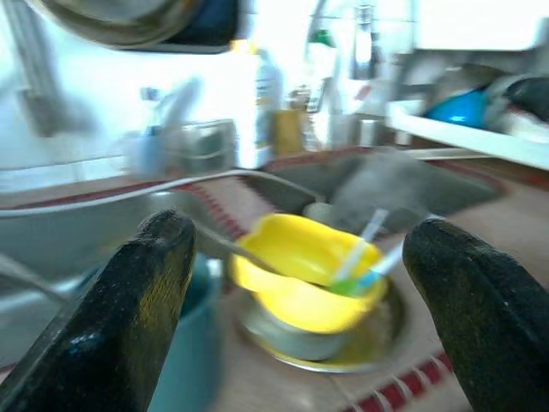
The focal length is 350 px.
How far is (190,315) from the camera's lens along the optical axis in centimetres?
18.0

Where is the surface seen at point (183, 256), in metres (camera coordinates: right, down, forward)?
(-0.025, 0.013, 0.089)

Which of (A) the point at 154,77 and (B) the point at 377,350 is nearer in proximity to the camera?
(B) the point at 377,350

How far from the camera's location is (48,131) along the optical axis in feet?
1.652

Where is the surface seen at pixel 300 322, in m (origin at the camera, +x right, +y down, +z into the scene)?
(0.016, 0.084, 0.245)

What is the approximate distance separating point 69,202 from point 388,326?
500 millimetres

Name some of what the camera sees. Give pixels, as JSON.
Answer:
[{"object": "bowl", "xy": [301, 275]}]

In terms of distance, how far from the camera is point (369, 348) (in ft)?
0.890

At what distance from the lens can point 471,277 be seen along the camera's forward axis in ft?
0.232

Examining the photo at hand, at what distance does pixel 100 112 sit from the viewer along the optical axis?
59.2 cm

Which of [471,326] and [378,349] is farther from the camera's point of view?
[378,349]

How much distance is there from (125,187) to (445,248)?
23.43 inches

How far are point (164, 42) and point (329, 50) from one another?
327mm

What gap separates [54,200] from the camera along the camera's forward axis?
542mm

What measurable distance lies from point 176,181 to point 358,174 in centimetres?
40.4

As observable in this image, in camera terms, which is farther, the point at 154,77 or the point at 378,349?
the point at 154,77

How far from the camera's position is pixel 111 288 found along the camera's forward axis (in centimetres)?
6.2

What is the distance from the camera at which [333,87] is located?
0.731 metres
